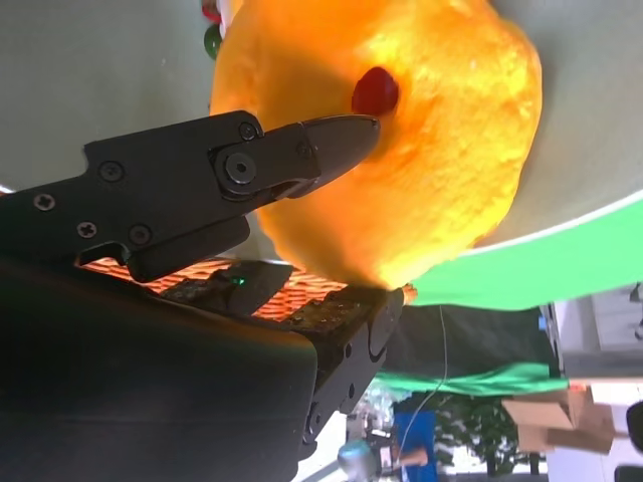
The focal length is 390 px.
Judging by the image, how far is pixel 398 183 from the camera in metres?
0.124

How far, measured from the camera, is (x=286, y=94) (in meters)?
0.115

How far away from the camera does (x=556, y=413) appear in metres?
2.022

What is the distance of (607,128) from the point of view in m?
0.109

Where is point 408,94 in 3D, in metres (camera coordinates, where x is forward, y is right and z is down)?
(0.115, 0.024, -0.043)

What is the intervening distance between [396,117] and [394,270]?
0.167ft

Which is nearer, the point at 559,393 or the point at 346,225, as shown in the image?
the point at 346,225

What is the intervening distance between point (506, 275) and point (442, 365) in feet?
1.983

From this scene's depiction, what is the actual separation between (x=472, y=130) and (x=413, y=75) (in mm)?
25

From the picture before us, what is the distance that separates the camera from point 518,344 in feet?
3.534

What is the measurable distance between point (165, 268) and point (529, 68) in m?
0.120

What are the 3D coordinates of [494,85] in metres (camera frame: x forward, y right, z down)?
(0.119, 0.052, -0.047)

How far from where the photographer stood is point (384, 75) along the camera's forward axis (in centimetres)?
11.5

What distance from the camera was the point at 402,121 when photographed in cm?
11.8

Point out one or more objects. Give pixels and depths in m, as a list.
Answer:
- bowl [593, 111]: 0.113 m
- cake [402, 151]: 0.120 m

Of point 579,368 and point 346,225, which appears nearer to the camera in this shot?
point 346,225

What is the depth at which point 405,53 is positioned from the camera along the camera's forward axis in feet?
0.368

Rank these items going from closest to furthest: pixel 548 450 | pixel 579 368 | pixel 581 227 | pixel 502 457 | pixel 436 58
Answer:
1. pixel 436 58
2. pixel 581 227
3. pixel 579 368
4. pixel 548 450
5. pixel 502 457
